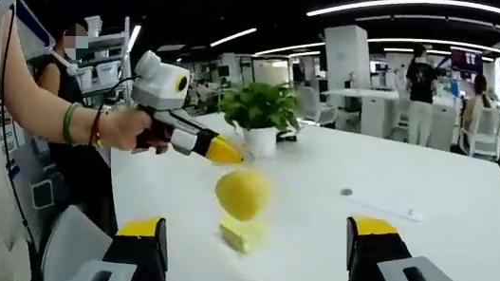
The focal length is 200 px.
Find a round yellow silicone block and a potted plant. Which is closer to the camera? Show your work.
Round yellow silicone block: pixel (243, 192), depth ≈ 25.5 cm
Potted plant: pixel (265, 109), depth ≈ 80.6 cm
Compare the depths: 25.5 < 80.6
Answer: round yellow silicone block
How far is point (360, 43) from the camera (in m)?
4.770
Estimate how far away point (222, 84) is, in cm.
608.7
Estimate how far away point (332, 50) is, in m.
5.203
